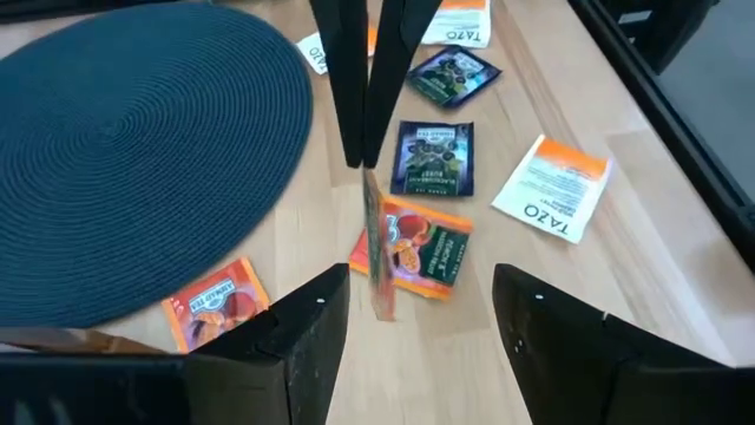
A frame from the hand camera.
For my lab report, what is the width of the dark green tea sachet at (x=433, y=164)?
approximately 6.4 cm
Tell me how far into the scene the dark green tea sachet at (x=433, y=164) sits, measured from the camera.
approximately 31.0 cm
